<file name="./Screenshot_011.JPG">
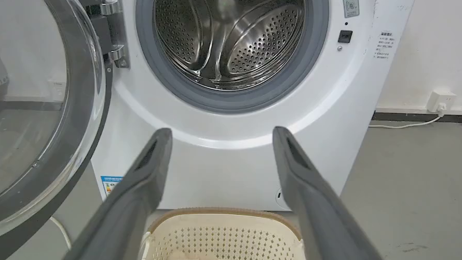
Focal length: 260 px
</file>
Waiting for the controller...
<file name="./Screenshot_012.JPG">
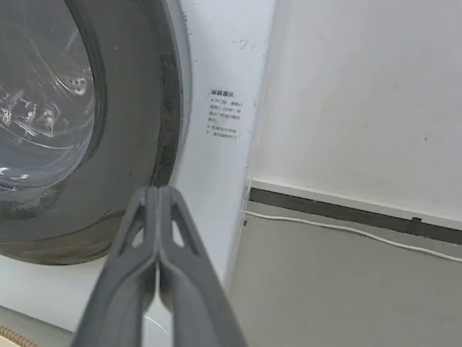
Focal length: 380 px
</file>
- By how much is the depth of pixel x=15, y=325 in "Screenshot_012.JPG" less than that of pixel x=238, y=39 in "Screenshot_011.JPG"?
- 19.3 cm
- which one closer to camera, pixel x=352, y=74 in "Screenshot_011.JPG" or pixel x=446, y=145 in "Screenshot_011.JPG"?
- Pixel x=352, y=74 in "Screenshot_011.JPG"
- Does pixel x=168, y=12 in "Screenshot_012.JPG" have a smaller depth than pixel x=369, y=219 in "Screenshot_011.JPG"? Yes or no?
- Yes
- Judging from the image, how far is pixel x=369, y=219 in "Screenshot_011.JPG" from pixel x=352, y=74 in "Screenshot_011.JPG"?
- 44.9 cm
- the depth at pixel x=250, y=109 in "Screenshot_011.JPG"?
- 52.8 cm
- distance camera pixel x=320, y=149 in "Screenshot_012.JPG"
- 93.5 cm
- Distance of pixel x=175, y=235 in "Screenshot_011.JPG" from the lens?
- 52.9 cm
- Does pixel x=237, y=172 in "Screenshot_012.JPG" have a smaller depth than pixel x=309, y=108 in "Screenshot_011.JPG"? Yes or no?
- Yes
